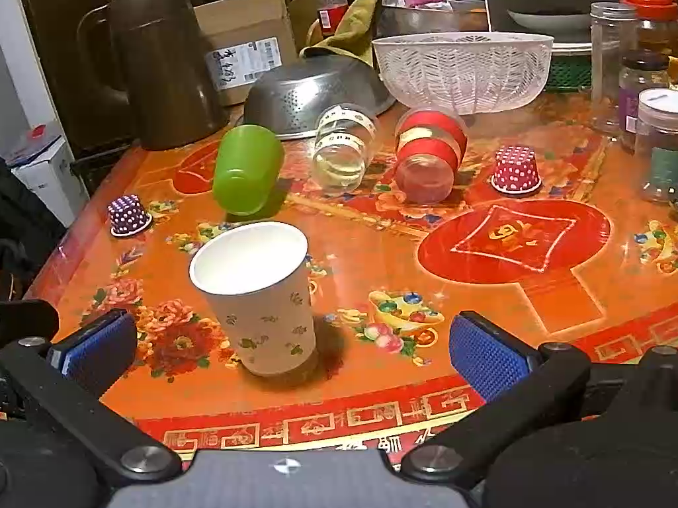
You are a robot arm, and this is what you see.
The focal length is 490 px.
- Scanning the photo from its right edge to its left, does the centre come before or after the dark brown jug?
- before
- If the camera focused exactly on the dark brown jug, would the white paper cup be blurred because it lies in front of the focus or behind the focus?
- in front of the focus
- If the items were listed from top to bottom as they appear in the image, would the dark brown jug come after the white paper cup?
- no
